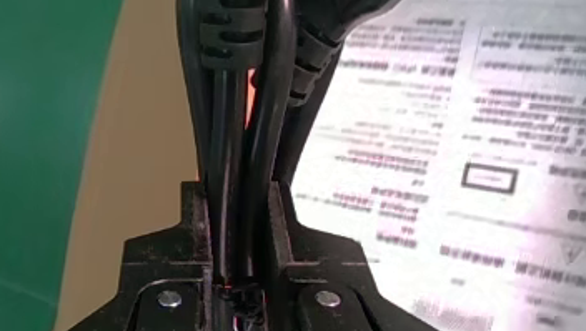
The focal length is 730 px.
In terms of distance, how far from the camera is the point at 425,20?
33.9 centimetres

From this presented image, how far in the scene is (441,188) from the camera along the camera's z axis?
0.33 meters

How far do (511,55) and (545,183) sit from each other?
0.06 meters

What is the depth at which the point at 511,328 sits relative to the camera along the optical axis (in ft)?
1.00

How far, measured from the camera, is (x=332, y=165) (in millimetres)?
349

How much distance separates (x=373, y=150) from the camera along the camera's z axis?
341 mm

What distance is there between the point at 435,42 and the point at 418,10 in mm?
17

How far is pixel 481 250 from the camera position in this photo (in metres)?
0.31

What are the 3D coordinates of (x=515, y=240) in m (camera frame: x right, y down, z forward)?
(0.090, 0.031, 0.310)

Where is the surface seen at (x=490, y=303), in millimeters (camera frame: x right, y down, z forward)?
(80, 57, 310)

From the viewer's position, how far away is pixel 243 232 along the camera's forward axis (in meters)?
0.15

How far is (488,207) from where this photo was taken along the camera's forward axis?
31.7 centimetres

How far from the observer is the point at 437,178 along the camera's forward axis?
1.073ft

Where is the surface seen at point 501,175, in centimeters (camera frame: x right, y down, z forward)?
(8.6, 0.5, 31.6)
